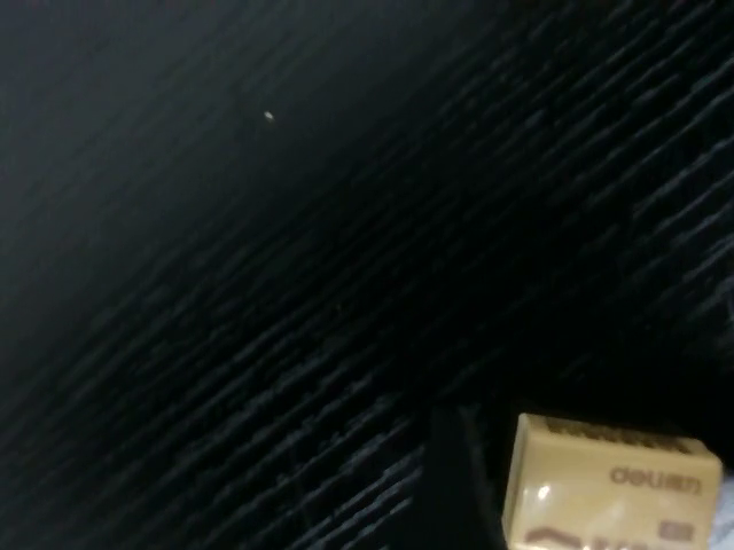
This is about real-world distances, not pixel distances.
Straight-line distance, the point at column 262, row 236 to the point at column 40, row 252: 5 centimetres.
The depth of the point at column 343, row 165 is 15 centimetres.
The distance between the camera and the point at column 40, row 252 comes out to 16 centimetres.
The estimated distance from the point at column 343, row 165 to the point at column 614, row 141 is 6 centimetres.
